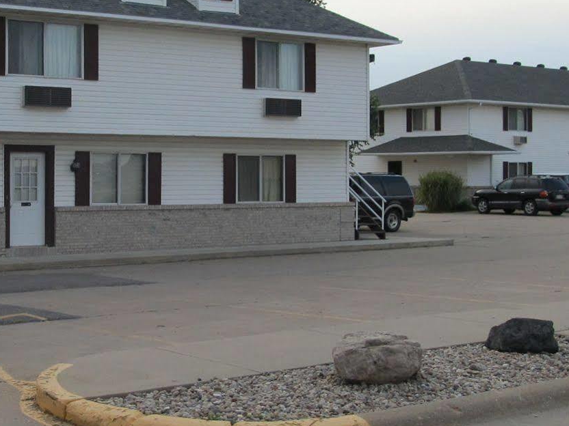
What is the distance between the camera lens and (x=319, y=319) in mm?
13970

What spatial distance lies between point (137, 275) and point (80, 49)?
6787mm

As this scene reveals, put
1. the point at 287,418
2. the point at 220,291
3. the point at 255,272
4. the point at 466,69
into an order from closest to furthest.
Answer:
1. the point at 287,418
2. the point at 220,291
3. the point at 255,272
4. the point at 466,69

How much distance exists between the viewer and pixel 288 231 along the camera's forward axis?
2997cm

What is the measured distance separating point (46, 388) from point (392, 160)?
167 feet

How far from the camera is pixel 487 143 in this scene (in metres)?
55.8

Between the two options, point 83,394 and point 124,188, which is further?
point 124,188

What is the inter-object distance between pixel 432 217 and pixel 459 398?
132 feet

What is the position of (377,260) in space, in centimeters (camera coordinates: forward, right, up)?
(2591, 218, -113)

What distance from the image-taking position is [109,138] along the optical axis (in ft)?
85.8

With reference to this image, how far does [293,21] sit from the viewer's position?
96.5 feet

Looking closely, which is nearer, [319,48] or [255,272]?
[255,272]

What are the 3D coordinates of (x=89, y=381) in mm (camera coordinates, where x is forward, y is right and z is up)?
(8992, -1667, -1456)

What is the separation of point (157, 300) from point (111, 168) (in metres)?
10.6

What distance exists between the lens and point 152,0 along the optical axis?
26.5 m

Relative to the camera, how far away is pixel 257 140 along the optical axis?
2915 centimetres

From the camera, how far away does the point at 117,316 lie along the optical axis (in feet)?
47.2

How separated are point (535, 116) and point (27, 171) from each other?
1567 inches

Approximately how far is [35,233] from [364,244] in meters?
9.52

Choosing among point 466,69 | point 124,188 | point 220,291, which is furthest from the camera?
point 466,69

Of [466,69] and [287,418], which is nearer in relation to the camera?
[287,418]

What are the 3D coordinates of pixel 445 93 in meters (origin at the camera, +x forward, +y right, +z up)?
(57.15, 8.39, 6.36)

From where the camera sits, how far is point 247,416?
7.95m
